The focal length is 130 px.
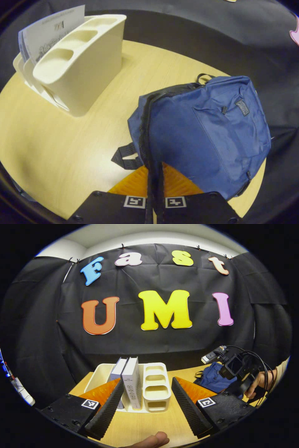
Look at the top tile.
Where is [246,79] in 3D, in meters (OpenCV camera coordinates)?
(0.263, -0.107, 0.256)

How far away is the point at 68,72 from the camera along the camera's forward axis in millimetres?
167

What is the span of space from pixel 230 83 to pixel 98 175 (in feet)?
1.339

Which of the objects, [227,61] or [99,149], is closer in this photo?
[99,149]

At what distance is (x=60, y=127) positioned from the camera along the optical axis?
0.849ft

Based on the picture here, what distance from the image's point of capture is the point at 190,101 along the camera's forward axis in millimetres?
266

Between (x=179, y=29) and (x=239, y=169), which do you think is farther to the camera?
(x=179, y=29)

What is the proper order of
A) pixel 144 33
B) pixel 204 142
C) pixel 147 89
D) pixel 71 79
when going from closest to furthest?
pixel 71 79 → pixel 204 142 → pixel 147 89 → pixel 144 33

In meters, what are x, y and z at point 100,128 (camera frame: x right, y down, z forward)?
(-0.114, 0.040, 0.270)

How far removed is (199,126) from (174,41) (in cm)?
40.2

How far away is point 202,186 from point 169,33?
1.846 feet

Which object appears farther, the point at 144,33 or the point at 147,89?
the point at 144,33

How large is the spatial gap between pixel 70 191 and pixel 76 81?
0.903ft

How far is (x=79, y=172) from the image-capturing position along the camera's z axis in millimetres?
213

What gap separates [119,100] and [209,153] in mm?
252

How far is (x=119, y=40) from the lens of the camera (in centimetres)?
25.6

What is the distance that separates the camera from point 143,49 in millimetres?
433

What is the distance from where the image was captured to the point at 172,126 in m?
0.248

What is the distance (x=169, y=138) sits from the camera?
0.238 metres

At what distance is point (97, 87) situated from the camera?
284 mm

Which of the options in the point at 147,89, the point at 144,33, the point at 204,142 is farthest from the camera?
the point at 144,33

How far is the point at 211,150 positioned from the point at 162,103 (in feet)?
0.501

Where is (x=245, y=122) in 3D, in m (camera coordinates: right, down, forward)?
(0.241, 0.025, 0.247)
